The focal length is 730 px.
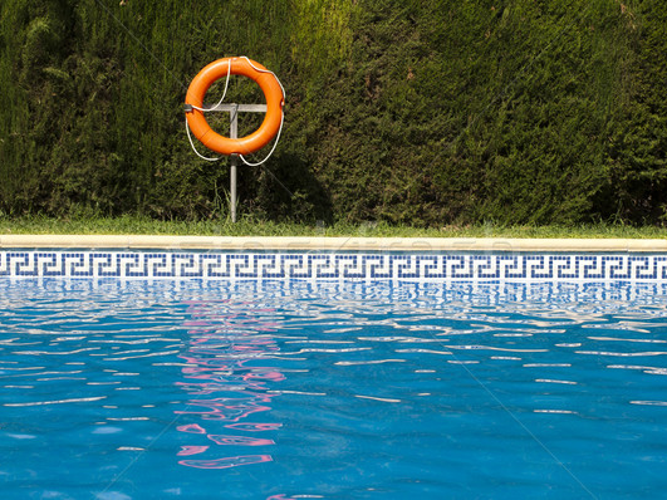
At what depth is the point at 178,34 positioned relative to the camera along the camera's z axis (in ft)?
27.8

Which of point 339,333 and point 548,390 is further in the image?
point 339,333

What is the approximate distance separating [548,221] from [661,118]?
5.79ft

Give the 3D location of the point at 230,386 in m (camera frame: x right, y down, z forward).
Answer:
(-0.40, 0.53, 2.84)

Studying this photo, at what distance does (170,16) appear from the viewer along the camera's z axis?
845 cm

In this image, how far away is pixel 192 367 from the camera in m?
3.15

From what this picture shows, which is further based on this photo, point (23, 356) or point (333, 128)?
point (333, 128)

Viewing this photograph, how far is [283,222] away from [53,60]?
318 cm

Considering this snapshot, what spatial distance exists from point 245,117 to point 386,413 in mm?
6438

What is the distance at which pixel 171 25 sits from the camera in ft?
27.8

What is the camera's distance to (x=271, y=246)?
20.9ft

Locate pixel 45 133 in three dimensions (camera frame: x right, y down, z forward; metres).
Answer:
(-3.26, -1.32, 8.29)

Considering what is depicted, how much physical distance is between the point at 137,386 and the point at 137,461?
2.60 ft

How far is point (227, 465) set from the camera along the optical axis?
6.75ft

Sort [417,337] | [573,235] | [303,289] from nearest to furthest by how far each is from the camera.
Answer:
[417,337], [303,289], [573,235]

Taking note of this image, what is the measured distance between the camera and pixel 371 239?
6.45 meters

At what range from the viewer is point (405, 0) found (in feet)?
28.1

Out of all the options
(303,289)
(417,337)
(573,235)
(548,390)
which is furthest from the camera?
(573,235)

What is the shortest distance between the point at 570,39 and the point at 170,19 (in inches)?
184

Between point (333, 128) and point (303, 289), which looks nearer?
point (303, 289)

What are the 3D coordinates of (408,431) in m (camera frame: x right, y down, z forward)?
(0.24, 0.59, 2.35)

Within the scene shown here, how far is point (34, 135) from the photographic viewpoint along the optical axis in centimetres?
818

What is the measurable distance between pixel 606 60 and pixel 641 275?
328 cm
